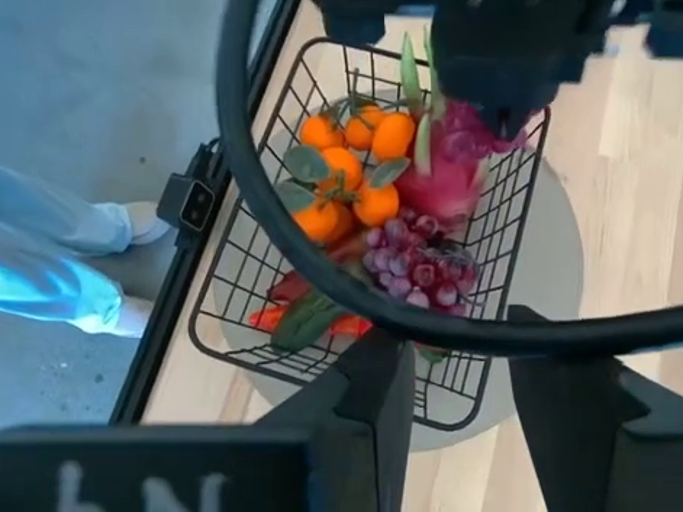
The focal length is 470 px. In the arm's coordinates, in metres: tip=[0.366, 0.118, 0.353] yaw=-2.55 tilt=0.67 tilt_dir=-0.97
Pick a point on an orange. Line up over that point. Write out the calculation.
Orange: at (393, 137)
Going straight down, the gripper lands at: (450, 328)
Gap right in the picture ≈ -0.023 m
Gap up in the picture ≈ 0.193 m
Picture right, in the arm's axes = (cos(yaw), sin(yaw)) = (cos(-2.55), sin(-2.55)) = (-0.830, -0.558)
Picture up, in the arm's axes = (-sin(yaw), cos(yaw)) = (0.558, -0.830)
Move = gap right × picture right + gap up × picture up = -0.023 × (-0.830, -0.558) + 0.193 × (0.558, -0.830) = (0.127, -0.147) m
Goal = tip + move = (0.366, 0.118) + (0.127, -0.147) = (0.493, -0.029) m
Distance to move = √(0.127² + (-0.147)²) = 0.194 m
Lined up before moving (within 0.02 m)? 0.194 ≥ 0.02, so no
